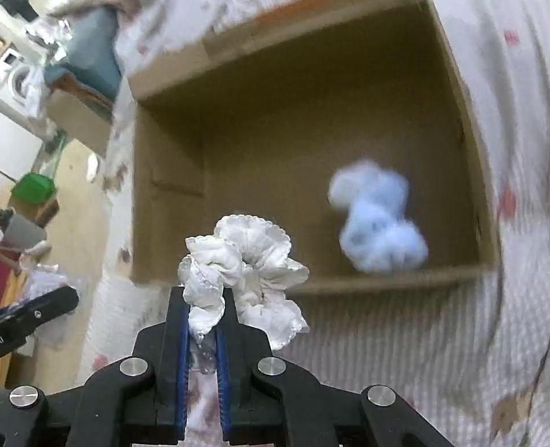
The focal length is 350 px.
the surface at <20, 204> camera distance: 180.2 centimeters
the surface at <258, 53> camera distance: 26.1 centimeters
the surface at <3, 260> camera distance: 123.9 centimeters
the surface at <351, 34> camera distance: 24.2 centimeters
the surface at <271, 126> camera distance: 36.4 centimeters
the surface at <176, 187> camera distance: 35.5 centimeters
